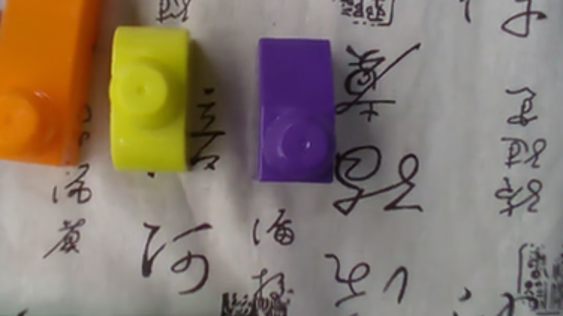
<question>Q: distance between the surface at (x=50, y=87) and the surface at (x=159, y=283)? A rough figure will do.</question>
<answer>~10 cm</answer>
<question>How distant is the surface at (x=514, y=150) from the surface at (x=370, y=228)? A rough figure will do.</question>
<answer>~7 cm</answer>
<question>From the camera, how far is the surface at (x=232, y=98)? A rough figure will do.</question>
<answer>~31 cm</answer>
